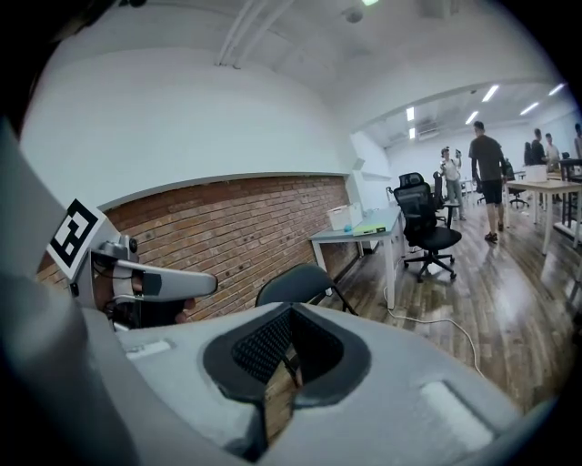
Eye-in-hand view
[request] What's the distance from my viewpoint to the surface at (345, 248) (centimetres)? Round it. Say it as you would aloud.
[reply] One hundred ninety-four centimetres.
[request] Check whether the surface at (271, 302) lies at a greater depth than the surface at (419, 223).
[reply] No.
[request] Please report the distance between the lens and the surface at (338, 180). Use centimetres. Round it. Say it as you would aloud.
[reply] Two hundred four centimetres.
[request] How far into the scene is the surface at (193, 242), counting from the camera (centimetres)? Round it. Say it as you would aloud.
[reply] Seventy-six centimetres.
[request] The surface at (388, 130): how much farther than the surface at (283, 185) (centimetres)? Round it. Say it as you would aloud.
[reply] Two hundred twenty-nine centimetres.
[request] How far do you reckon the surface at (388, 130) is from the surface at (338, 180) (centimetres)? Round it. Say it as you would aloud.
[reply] Four hundred nineteen centimetres.
